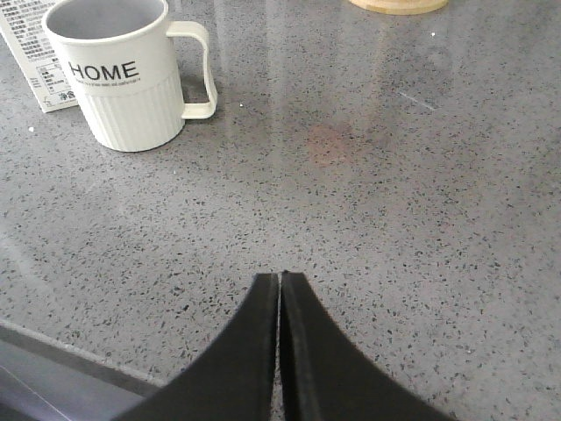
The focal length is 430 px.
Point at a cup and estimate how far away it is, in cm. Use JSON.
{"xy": [111, 44], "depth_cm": 27.7}
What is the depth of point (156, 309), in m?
0.256
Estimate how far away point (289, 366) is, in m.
0.085
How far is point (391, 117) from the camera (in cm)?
37.6
